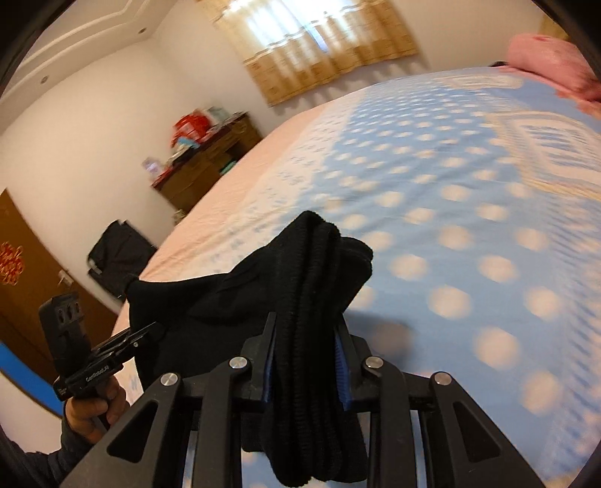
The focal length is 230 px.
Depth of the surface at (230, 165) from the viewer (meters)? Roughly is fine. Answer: 2.11
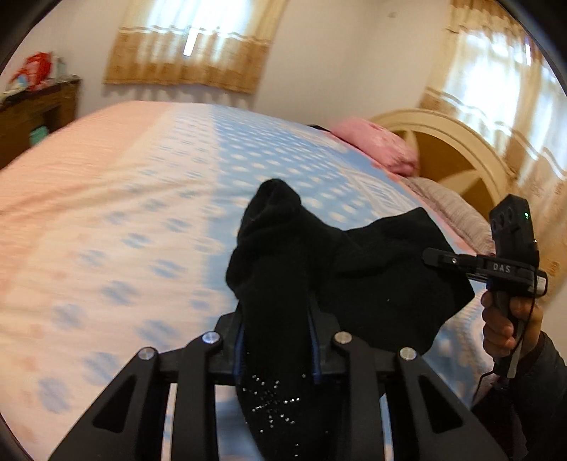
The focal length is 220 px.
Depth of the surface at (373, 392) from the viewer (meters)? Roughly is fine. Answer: 0.05
